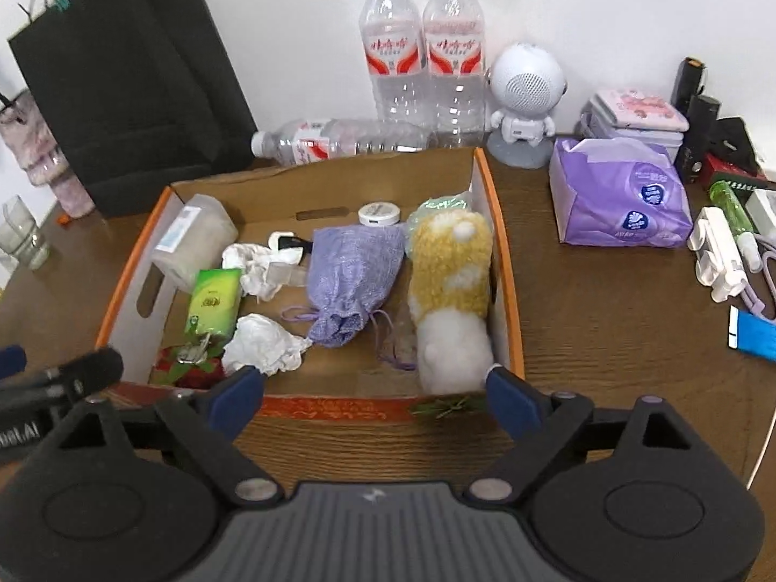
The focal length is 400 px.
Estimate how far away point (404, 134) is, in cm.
38.8
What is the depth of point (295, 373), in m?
0.315
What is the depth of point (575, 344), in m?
0.293
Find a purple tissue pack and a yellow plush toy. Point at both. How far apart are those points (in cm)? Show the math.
Purple tissue pack: pixel (617, 192), depth ≈ 30.2 cm
Yellow plush toy: pixel (447, 294), depth ≈ 26.2 cm
Gap in the image plane ≈ 18.8 cm
Depth gap = 30.2 − 26.2 = 4.0 cm
Total distance = √(gap in the image plane² + depth gap²) = √(18.8² + 4.0²) = 19.2 cm
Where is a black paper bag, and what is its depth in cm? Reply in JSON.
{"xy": [128, 73], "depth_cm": 32.3}
